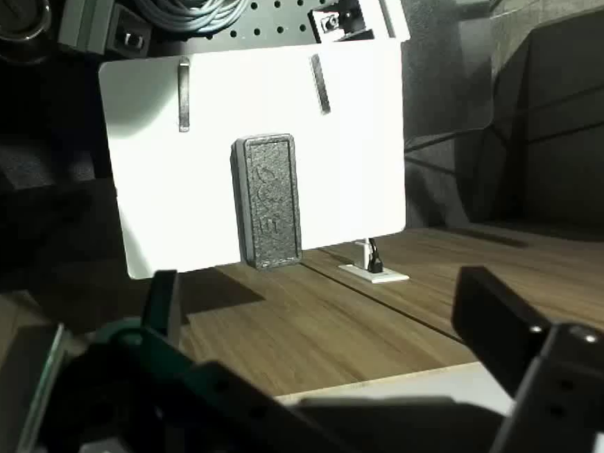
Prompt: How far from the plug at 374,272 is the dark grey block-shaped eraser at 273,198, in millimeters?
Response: 667 mm

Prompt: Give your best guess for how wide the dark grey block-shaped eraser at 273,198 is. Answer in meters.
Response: 0.061 m

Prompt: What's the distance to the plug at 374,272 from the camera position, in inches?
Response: 42.8 in

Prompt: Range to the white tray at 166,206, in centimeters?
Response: 47.5 cm

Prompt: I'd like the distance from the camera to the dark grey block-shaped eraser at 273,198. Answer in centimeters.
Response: 48.7 cm

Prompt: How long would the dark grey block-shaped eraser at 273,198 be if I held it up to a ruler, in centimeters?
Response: 12.7 cm

